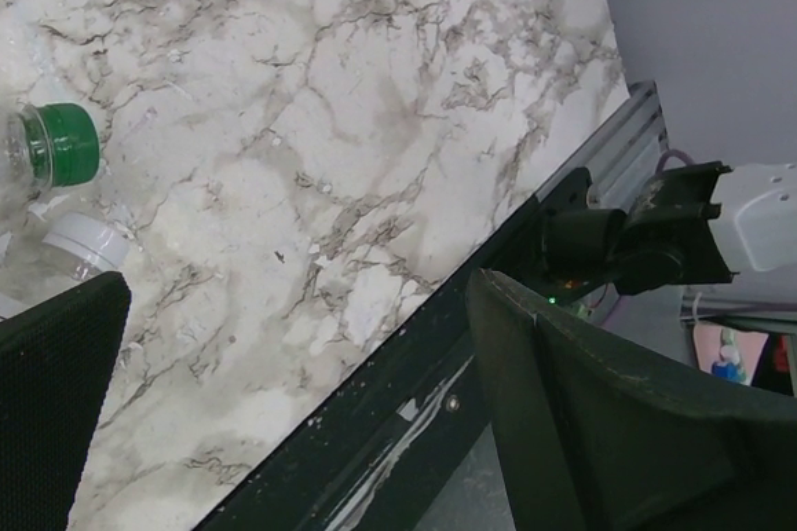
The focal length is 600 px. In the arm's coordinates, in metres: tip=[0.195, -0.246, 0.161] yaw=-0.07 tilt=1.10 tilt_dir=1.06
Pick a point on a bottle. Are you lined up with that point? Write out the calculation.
Bottle: pixel (81, 249)
Spot straight below the gripper: (80, 266)
Error right in the picture ≈ -0.014 m
Error up in the picture ≈ 0.008 m
Picture right, in the arm's axes = (cos(yaw), sin(yaw)) = (cos(-0.07), sin(-0.07)) = (0.998, -0.070)
Picture up, in the arm's axes = (-sin(yaw), cos(yaw)) = (0.070, 0.998)
Move = error right × picture right + error up × picture up = -0.014 × (0.998, -0.070) + 0.008 × (0.070, 0.998) = (-0.013, 0.009) m
Target = tip + move = (0.195, -0.246) + (-0.013, 0.009) = (0.182, -0.237) m
Distance to move = √((-0.013)² + 0.009²) = 0.016 m
Lined up (within 0.02 m)? 0.016 < 0.02, so yes
